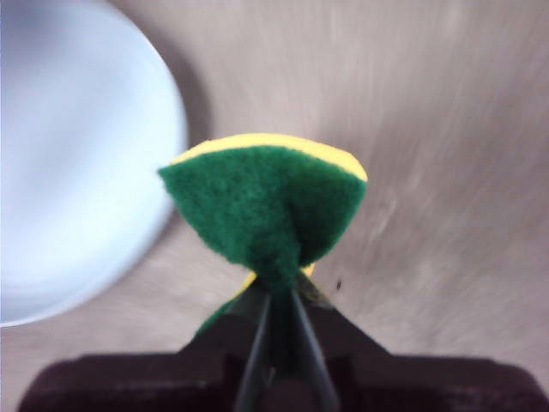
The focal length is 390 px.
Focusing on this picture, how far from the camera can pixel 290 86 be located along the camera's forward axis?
24.3cm

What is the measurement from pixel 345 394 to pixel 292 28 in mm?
238

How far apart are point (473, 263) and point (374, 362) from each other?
18.8 centimetres

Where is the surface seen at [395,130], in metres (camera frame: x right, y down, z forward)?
(0.069, -0.045, 0.235)

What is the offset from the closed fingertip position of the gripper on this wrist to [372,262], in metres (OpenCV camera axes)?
(0.053, 0.007, 0.089)

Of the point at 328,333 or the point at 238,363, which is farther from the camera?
the point at 328,333

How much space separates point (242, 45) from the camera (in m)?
0.250

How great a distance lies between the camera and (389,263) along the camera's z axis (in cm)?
22.3

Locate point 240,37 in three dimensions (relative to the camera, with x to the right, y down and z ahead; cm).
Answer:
(-2.6, -10.9, 25.2)

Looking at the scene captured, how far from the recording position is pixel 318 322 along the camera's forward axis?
93 millimetres

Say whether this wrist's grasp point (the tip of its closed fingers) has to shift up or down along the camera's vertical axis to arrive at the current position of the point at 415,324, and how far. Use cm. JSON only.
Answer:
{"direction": "down", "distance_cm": 4.0}

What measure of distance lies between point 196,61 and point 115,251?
0.423 ft

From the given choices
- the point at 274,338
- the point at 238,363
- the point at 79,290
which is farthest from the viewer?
the point at 79,290

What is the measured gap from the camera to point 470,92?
0.237 metres

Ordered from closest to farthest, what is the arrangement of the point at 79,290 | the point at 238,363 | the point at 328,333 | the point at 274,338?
the point at 238,363 < the point at 328,333 < the point at 274,338 < the point at 79,290

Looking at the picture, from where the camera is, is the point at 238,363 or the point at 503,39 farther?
the point at 503,39

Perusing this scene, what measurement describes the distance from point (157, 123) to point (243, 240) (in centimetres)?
14.9

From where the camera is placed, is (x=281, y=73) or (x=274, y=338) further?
(x=281, y=73)

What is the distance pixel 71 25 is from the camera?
0.245 meters

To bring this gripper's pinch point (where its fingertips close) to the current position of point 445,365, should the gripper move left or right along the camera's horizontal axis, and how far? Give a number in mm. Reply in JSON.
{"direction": "right", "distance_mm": 24}

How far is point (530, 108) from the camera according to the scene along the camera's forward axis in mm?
233

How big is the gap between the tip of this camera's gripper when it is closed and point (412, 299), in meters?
0.116

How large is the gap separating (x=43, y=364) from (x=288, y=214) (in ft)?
0.648

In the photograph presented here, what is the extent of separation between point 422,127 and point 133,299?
0.200 m

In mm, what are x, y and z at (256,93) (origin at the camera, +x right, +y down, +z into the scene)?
(-15, -70, 243)

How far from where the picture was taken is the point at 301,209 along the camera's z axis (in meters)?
0.115

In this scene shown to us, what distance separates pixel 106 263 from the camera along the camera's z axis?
0.217m
